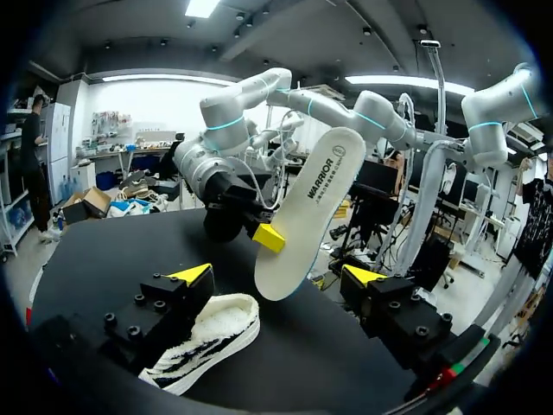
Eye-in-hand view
[request] I'd like the distance from the camera to the surface at (351, 237).
[reply] approx. 7.4 ft
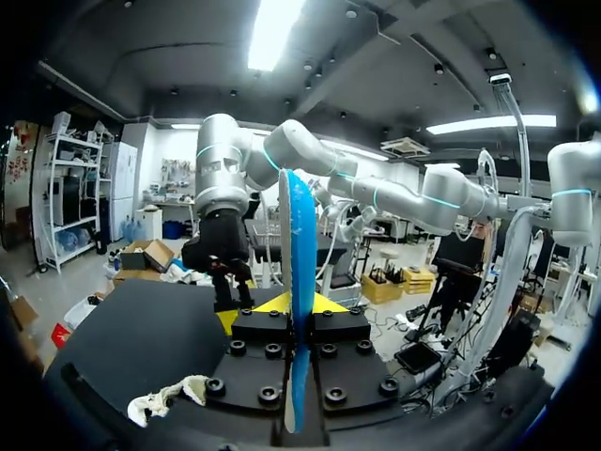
[request] I'd like the distance from the camera to the surface at (378, 172).
[reply] approx. 19.0 ft
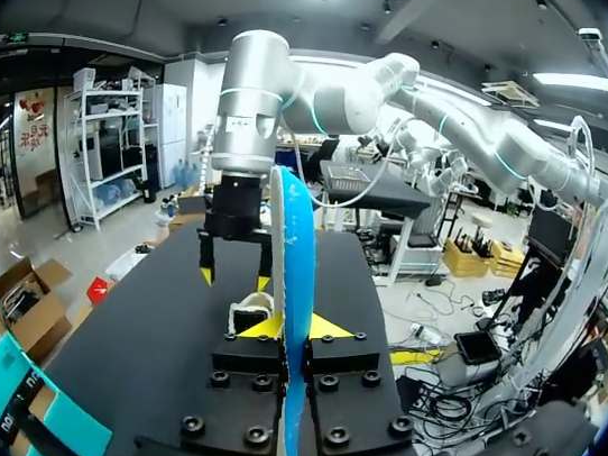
[request] I'd like the distance from the camera to the surface at (103, 187).
[reply] approx. 7.5 ft
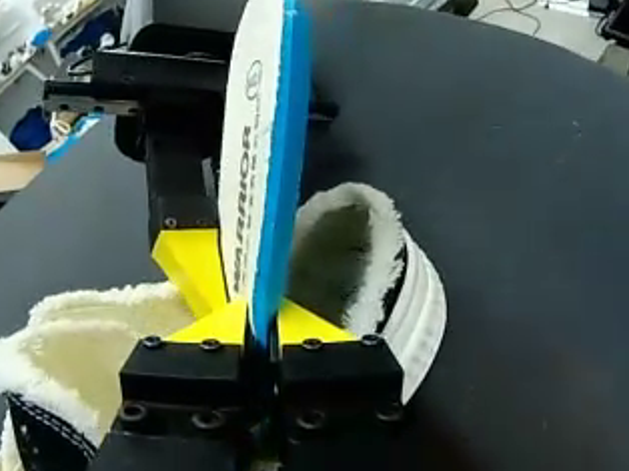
[request] I'd like the distance from the camera to the surface at (487, 269).
[reply] approx. 0.5 ft
